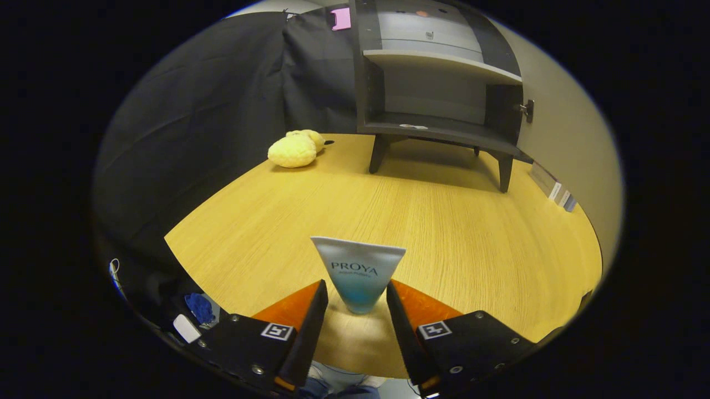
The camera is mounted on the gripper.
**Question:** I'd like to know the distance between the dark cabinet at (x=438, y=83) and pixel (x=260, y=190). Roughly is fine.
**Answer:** 59 centimetres

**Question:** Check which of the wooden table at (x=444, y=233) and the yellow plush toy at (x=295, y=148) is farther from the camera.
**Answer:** the yellow plush toy

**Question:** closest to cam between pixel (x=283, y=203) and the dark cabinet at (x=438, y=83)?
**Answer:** pixel (x=283, y=203)

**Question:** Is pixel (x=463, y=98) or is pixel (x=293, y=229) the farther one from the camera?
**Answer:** pixel (x=463, y=98)

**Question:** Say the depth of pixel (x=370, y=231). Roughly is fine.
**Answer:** 25 centimetres

